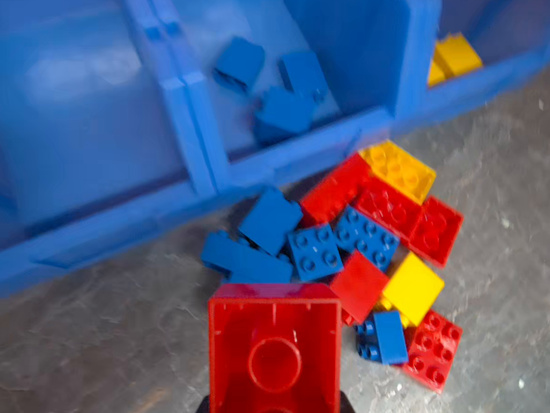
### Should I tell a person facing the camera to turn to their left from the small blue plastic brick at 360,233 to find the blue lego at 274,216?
No

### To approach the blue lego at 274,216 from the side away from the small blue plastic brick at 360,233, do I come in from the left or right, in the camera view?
Left

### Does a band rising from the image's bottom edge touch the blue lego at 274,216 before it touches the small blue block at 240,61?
Yes

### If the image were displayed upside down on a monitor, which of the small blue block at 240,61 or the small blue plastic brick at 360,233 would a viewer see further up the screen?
The small blue plastic brick

